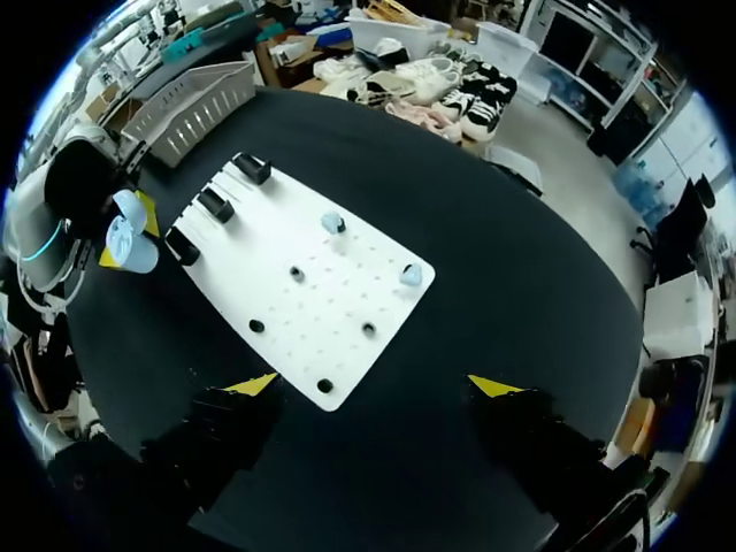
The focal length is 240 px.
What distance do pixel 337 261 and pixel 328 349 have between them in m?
0.078

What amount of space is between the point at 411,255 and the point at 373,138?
17.4cm

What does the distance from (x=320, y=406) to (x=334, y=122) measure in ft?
1.142

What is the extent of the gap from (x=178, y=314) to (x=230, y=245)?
10.4 centimetres

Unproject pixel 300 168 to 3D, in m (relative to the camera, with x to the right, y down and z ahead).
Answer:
(-0.087, -0.144, 0.256)

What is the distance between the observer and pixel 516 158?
1196 mm

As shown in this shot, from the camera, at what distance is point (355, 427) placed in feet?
0.616

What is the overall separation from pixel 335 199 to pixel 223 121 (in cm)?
31.4

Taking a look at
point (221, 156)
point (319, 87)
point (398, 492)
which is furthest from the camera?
point (319, 87)

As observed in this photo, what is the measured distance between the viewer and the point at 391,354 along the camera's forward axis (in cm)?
20.4

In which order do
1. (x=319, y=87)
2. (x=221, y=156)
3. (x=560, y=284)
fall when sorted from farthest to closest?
(x=319, y=87) → (x=221, y=156) → (x=560, y=284)

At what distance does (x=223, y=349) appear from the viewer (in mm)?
203

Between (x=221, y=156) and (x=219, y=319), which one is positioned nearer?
(x=219, y=319)

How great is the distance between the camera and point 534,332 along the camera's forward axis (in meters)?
0.209

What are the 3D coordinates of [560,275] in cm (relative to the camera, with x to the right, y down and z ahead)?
(22.3, -1.6, 22.6)

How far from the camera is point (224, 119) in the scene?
0.980 ft

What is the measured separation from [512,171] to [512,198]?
111.8 cm

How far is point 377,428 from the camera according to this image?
18.8 cm

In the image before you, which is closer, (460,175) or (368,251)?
(368,251)

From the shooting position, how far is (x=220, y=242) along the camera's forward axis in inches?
8.78

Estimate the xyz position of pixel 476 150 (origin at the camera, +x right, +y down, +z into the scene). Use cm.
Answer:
(33.0, -44.4, 63.4)

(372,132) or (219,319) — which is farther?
(372,132)

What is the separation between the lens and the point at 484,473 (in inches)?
6.82
